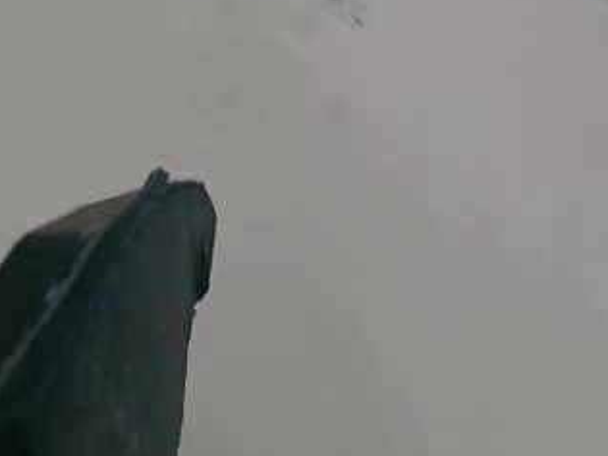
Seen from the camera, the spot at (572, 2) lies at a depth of 37.2 cm.
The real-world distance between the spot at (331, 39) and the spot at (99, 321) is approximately 21.6 cm.
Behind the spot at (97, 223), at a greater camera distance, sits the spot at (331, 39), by 19.3 cm.
